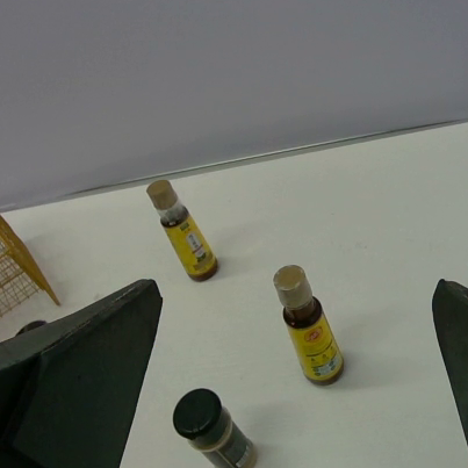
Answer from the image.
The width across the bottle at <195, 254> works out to 3.6 cm.
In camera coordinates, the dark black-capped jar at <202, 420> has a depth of 35.7 cm.
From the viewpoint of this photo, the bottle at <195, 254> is 58.7 cm away.
